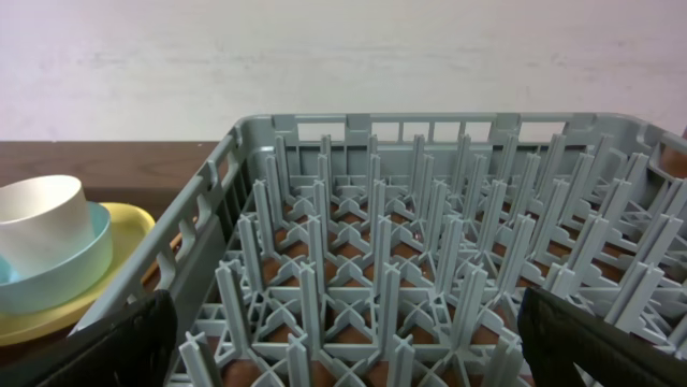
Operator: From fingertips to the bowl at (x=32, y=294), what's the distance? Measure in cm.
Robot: 31.2 cm from the fingertips.
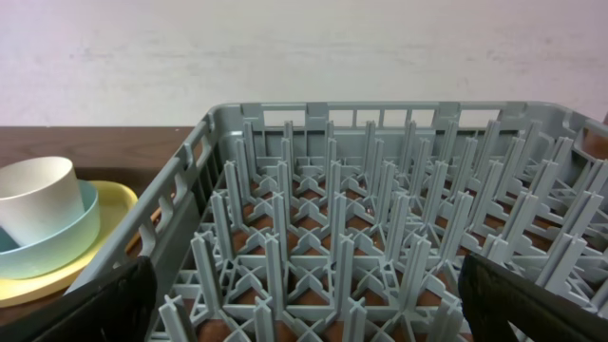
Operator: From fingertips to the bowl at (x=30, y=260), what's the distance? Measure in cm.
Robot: 31.2 cm from the fingertips.
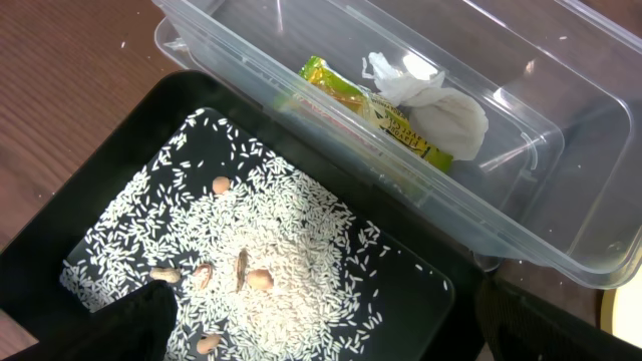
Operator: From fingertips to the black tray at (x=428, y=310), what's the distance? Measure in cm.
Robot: 17.1 cm from the fingertips.
